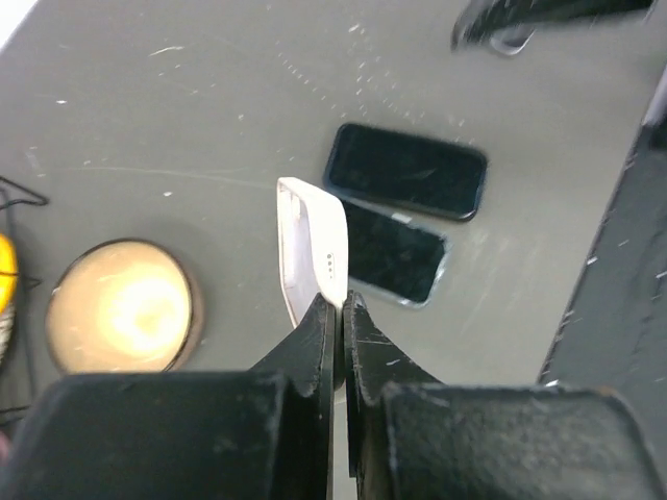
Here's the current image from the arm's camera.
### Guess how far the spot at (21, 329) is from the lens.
I'd estimate 406 mm.

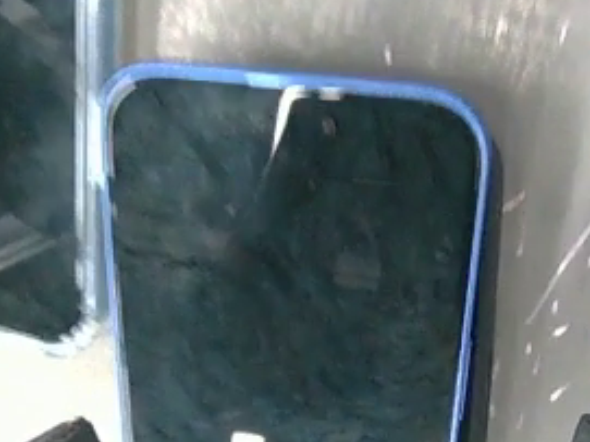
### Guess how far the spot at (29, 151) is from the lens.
I'd estimate 191 mm.

